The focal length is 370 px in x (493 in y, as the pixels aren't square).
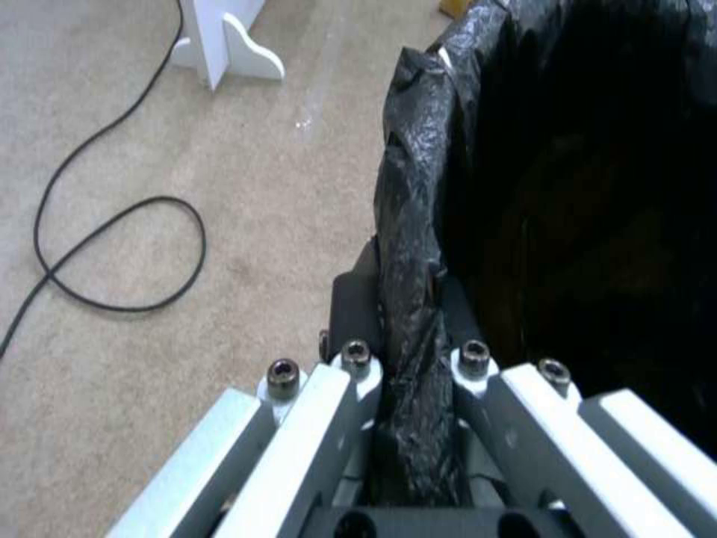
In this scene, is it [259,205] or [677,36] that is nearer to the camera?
[677,36]

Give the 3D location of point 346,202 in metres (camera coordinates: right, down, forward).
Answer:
(-0.027, -0.102, 0.740)

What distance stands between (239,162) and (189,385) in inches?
15.07

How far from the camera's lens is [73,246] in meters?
0.643

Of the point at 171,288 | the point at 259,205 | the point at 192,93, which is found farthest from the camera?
the point at 192,93

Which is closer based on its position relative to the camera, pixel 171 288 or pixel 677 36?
pixel 677 36

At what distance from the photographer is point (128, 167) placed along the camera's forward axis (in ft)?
2.450

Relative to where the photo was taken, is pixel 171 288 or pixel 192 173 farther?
pixel 192 173

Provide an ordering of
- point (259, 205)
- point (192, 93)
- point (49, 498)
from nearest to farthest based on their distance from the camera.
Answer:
point (49, 498)
point (259, 205)
point (192, 93)

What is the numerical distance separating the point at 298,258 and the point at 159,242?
253 mm

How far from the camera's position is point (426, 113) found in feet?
0.382

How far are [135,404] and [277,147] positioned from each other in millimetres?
471

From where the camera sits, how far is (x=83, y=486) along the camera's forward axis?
463 millimetres

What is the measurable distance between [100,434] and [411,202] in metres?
0.564

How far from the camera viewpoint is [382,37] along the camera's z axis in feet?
3.496

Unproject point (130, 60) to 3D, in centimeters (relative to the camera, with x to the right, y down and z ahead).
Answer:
(-59.0, -40.6, 93.5)

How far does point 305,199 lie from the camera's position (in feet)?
2.420

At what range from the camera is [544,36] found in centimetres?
14.4

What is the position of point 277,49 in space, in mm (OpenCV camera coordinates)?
(-225, -452, 999)

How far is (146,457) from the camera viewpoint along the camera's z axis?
0.487 m

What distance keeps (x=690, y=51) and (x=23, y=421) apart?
2.351 ft

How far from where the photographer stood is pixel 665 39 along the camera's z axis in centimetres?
14.7

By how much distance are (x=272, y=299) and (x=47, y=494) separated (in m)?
0.341
